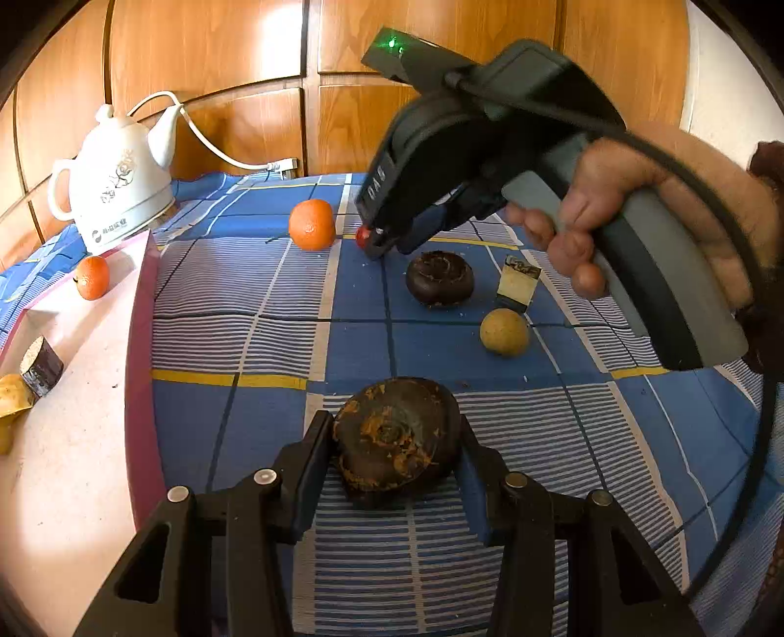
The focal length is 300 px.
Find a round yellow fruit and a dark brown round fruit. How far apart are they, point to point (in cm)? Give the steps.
Round yellow fruit: pixel (505, 331), depth ~ 14.9 cm
Dark brown round fruit: pixel (397, 451), depth ~ 9.3 cm
Gap across the image ~ 7.1 cm
Depth gap = 14.9 - 9.3 = 5.6 cm
Straight-line distance = sqrt(gap across the image**2 + depth gap**2) = sqrt(7.1**2 + 5.6**2) = 9.0 cm
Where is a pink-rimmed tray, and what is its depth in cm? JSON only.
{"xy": [140, 343], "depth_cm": 11.8}
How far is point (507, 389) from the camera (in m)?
0.143
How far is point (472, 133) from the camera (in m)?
0.077
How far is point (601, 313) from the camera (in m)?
0.199
